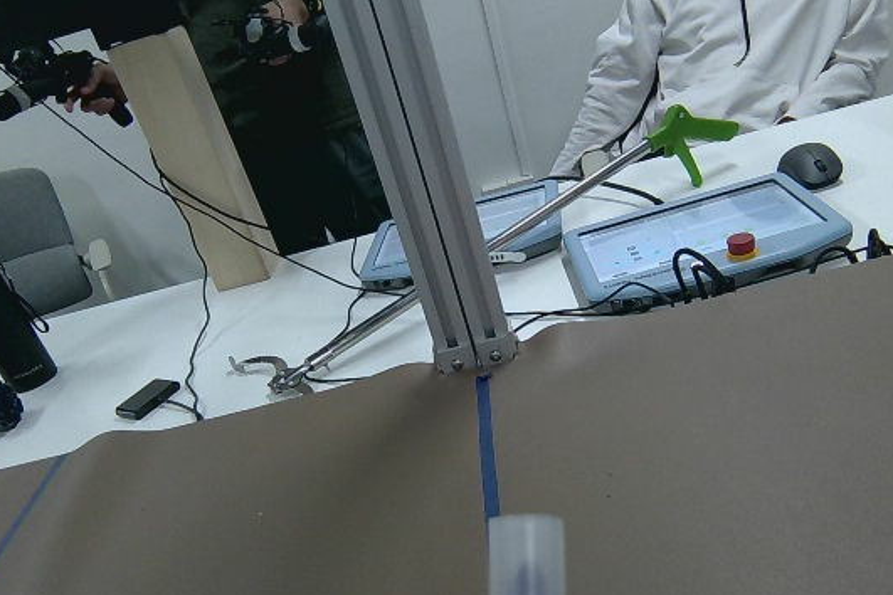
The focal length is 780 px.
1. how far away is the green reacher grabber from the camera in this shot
110.0 centimeters
